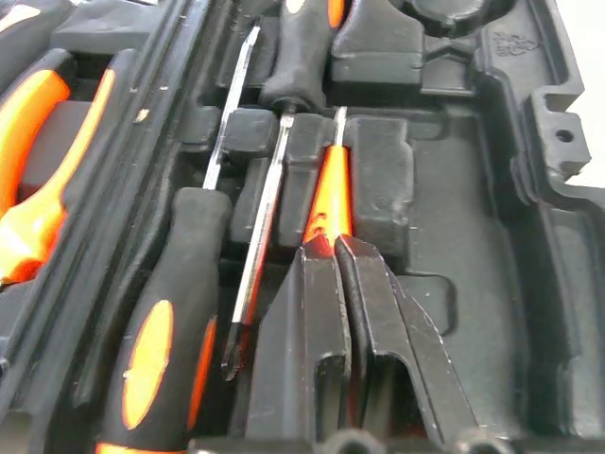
Which has the larger depth value, point (545,305) or point (325,119)?

Point (325,119)

Point (43,244) closer than 2 inches to the lens? (Y/N)

N

What distance separates point (78,363) from the camera? Say it as you would aloud.

Four inches

Need depth of point (228,140) from the camera. Say it as you would aloud.

Five inches

